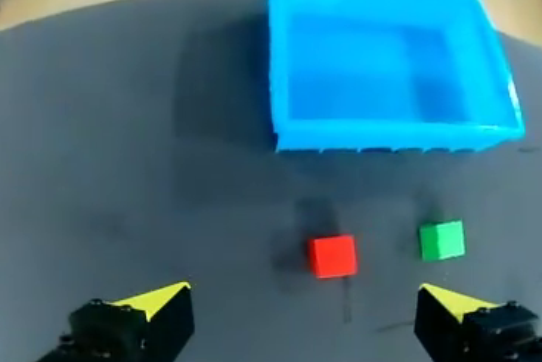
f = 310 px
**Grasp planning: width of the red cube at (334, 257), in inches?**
Best guess: 1.3 in.

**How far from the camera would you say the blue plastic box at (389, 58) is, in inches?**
The blue plastic box at (389, 58) sits about 11.7 in away.

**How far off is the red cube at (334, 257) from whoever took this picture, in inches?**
It's about 8.8 in away.

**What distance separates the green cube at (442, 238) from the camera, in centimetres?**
Roughly 24.0 cm.

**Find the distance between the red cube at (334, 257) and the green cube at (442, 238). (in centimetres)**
Somewhere around 9.6 cm.

